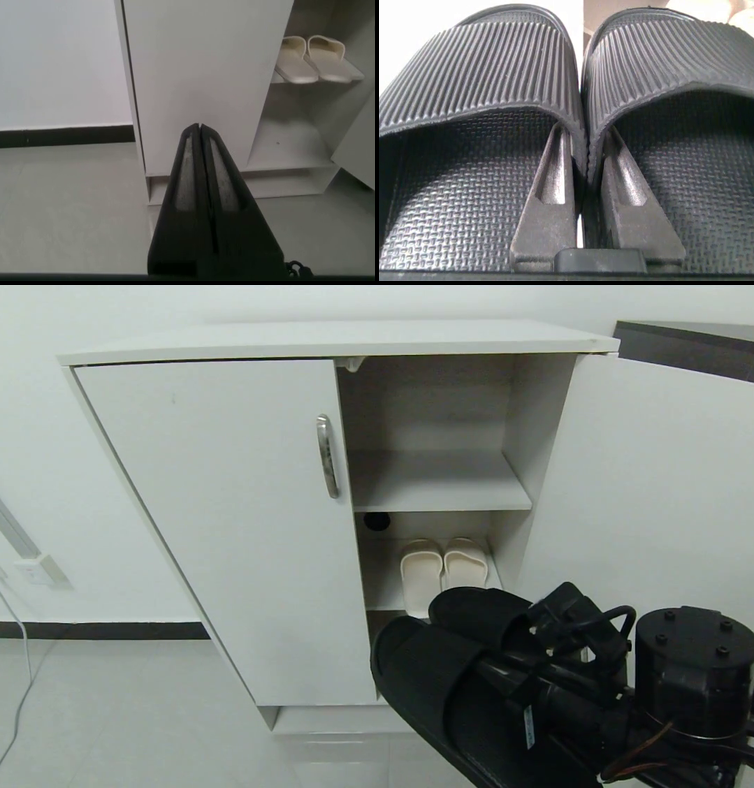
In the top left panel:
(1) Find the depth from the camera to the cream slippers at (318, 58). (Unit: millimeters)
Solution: Roughly 659 millimeters.
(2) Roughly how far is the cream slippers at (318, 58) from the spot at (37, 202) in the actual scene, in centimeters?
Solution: 94.1 centimeters
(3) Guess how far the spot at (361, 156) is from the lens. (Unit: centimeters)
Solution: 67.7 centimeters, roughly.
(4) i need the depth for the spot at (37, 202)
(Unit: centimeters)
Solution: That's 81.6 centimeters.
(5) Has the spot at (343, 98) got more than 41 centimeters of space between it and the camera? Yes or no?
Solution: yes
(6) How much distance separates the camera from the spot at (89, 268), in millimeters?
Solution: It's roughly 665 millimeters from the lens.
